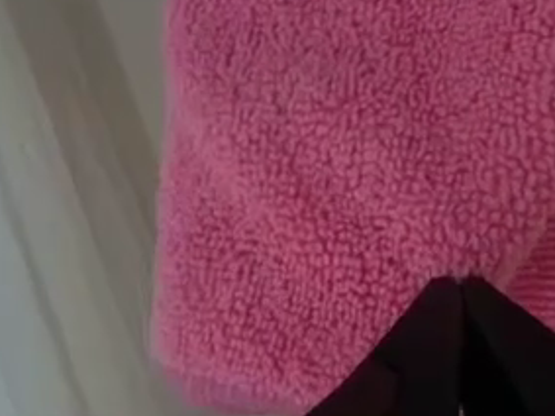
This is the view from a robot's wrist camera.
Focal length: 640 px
Of the pair the spot at (493, 283) and the spot at (2, 169), the one farther out is the spot at (2, 169).
Measured from the camera, the farther of the spot at (550, 112) and the spot at (269, 242) is the spot at (269, 242).
Comparing the spot at (2, 20) and the spot at (206, 301), the more distant object is the spot at (2, 20).
The spot at (87, 165) has a depth from the camera of 0.196 metres.
The vector from the spot at (2, 20) to the spot at (493, 283) has a length of 0.167 metres.
